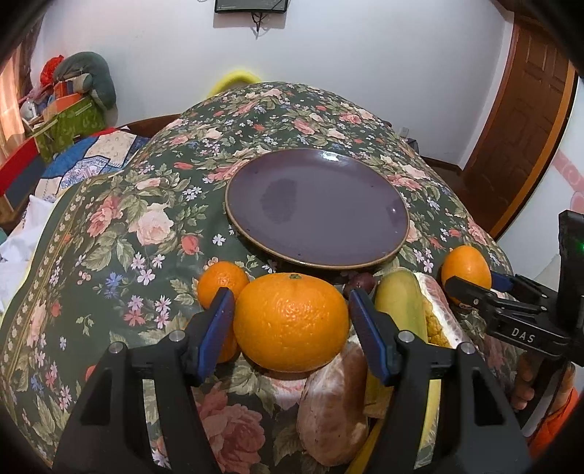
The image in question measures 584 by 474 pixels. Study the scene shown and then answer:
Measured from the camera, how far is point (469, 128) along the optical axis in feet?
4.802

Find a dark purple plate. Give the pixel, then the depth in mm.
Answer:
(318, 208), 238 mm

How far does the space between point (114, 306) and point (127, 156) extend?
754 mm

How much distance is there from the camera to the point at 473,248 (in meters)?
0.172

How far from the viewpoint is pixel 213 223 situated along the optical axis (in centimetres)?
19.6

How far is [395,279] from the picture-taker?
14.5 centimetres

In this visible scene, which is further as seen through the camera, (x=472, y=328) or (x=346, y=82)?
(x=346, y=82)

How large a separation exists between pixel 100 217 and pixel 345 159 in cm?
31.0

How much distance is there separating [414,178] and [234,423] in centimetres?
40.8

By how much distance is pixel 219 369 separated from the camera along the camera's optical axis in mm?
115

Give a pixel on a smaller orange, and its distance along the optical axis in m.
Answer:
[223, 281], 0.130 m

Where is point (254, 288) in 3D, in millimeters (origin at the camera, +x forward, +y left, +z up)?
(111, 19, -27)

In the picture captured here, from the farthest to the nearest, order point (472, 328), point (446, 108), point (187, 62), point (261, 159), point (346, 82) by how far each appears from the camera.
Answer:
1. point (446, 108)
2. point (346, 82)
3. point (187, 62)
4. point (261, 159)
5. point (472, 328)

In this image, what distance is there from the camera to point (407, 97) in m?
1.274

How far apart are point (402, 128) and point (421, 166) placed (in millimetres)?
1389

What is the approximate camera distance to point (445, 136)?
1.550 m

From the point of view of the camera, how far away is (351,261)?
0.583ft

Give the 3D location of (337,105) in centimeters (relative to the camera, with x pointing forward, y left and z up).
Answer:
(51.7, -11.8, 34.3)

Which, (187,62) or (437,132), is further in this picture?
(437,132)
